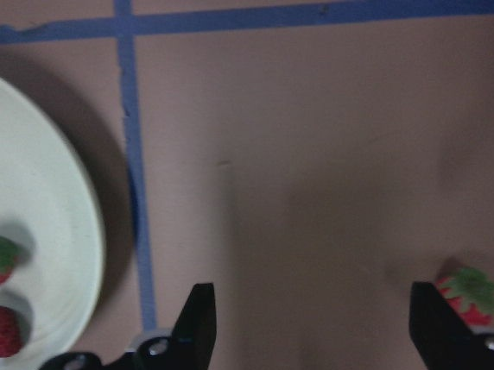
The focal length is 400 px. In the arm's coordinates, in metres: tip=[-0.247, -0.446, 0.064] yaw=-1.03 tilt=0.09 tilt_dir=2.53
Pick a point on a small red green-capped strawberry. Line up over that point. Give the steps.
Small red green-capped strawberry: at (467, 289)
Going straight down, the gripper lands at: (316, 247)
Error right in the picture: about 0.076 m
Error up in the picture: about -0.014 m
Picture right, in the arm's axes = (cos(yaw), sin(yaw)) = (cos(-1.03), sin(-1.03)) = (0.515, -0.857)
Picture up, in the arm's axes = (-sin(yaw), cos(yaw)) = (0.857, 0.515)
Move = error right * picture right + error up * picture up = 0.076 * (0.515, -0.857) + (-0.014) * (0.857, 0.515) = (0.027, -0.072) m
Goal = tip + move = (-0.247, -0.446) + (0.027, -0.072) = (-0.220, -0.518) m
Distance to move = sqrt(0.027^2 + (-0.072)^2) = 0.077 m
Already lined up (within 0.02 m)? 0.077 >= 0.02, so no
